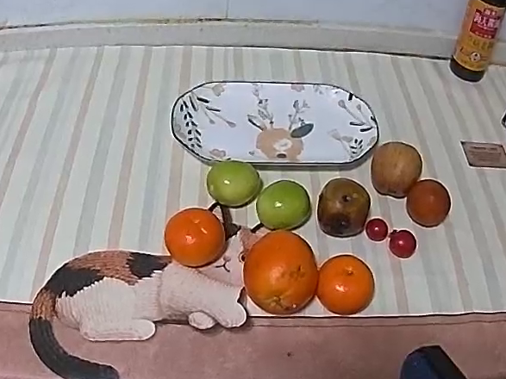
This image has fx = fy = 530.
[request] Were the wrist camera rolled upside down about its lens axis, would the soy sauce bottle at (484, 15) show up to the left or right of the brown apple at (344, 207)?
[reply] Left
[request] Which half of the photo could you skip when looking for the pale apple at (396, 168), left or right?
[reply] Left
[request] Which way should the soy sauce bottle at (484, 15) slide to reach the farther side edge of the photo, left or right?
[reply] Left
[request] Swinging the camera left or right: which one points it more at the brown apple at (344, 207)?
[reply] Right
